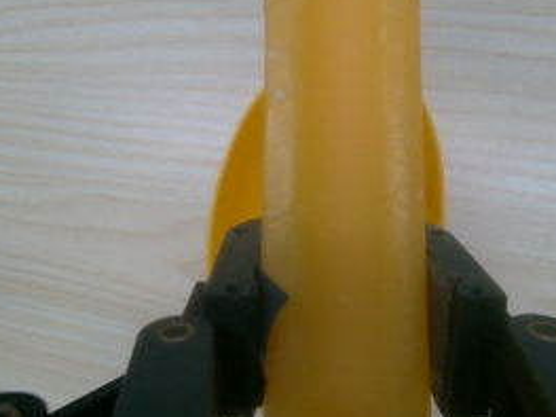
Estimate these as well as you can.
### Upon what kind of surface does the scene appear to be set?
A pale wood-grain surface

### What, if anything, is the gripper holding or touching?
A long yellow-orange object

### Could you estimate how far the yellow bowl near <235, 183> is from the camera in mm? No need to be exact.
192 millimeters.

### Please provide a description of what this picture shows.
A dark two-fingered gripper holds a long, smooth yellow-orange object above a rounded yellow item on a light wood-grain surface.

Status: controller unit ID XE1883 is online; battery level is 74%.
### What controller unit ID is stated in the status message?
The stated controller unit ID is XE1883.

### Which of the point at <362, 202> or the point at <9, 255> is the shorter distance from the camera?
The point at <362, 202>.

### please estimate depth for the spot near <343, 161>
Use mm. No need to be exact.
67 millimeters.

